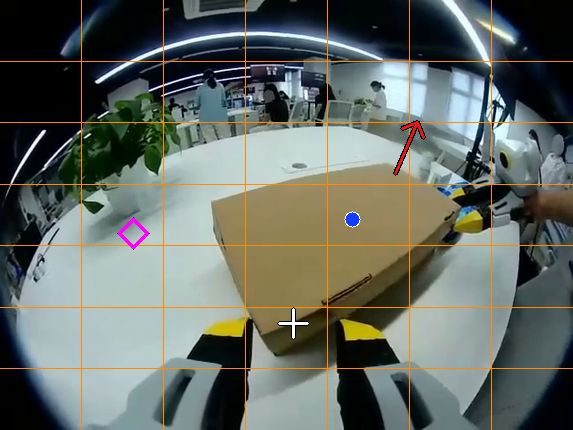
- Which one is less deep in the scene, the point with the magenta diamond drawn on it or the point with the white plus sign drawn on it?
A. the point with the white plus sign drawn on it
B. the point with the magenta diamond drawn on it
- A
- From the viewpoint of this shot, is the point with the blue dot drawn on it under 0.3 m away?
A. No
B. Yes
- B
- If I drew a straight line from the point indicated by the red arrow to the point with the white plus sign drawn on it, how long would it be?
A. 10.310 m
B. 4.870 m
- B
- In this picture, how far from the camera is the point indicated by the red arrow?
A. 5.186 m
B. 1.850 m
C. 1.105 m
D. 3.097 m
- D
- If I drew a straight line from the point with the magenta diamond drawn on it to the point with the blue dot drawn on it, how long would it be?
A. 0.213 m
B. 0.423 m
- B
